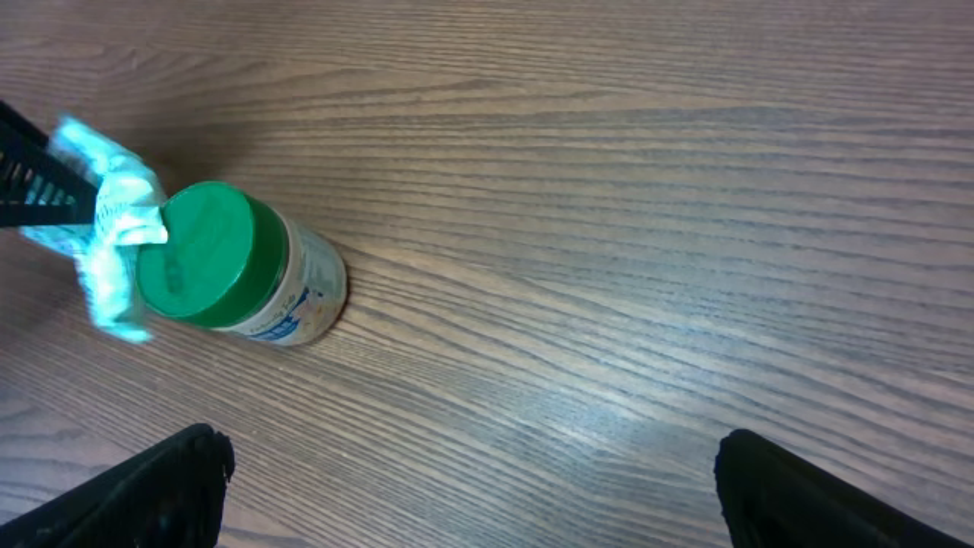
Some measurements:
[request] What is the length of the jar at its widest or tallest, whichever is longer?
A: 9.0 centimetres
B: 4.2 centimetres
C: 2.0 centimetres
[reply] A
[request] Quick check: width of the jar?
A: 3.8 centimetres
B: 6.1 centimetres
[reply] B
